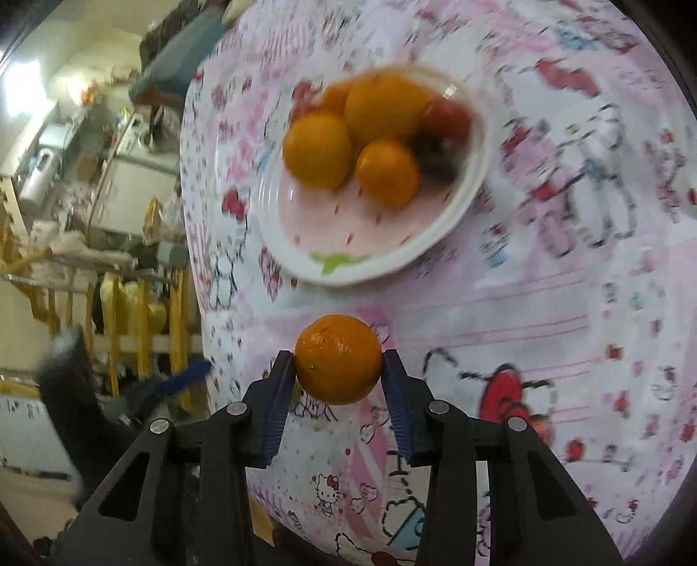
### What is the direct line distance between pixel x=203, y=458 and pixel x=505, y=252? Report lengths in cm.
about 15.4 cm

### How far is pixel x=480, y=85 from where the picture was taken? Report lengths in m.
about 0.128 m

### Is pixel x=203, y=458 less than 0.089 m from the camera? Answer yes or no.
yes

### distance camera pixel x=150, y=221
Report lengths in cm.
about 162.2 cm

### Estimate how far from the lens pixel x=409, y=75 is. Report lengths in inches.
about 6.2 in

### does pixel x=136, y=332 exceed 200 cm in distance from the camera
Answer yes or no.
no

